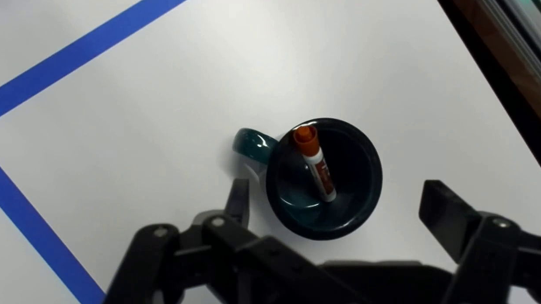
Ranking point (x=515, y=257) and point (x=3, y=158) by distance from the camera, which comes out farther? point (x=3, y=158)
Give me the range from the camera to point (x=275, y=29). A rough figure will do. Don't use digits. thirty-five centimetres
What's the z-distance of point (x=3, y=241) from the camera? A rough figure will do. Don't use digits. thirty-one centimetres
the depth at point (x=298, y=96)? A rough figure will do. Don't use digits. thirty-five centimetres
What is the distance between the camera and point (x=128, y=112)? A rough figure will do. Don't use digits. thirty-three centimetres
